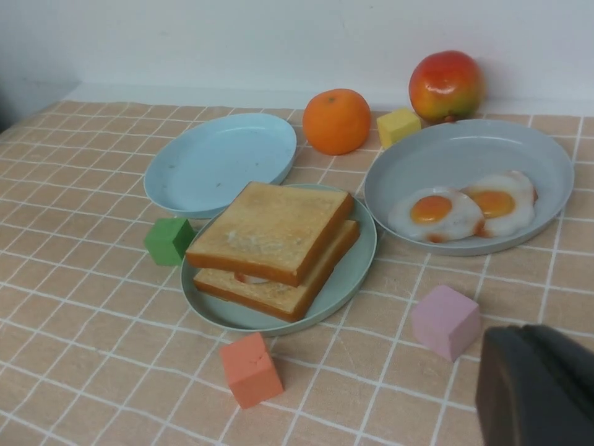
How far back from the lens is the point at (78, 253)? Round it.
around 63cm
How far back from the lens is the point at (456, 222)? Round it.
around 49cm
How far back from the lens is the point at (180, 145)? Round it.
around 72cm
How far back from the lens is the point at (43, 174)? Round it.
around 78cm
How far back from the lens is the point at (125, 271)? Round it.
around 58cm
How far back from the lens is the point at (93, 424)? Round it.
around 45cm
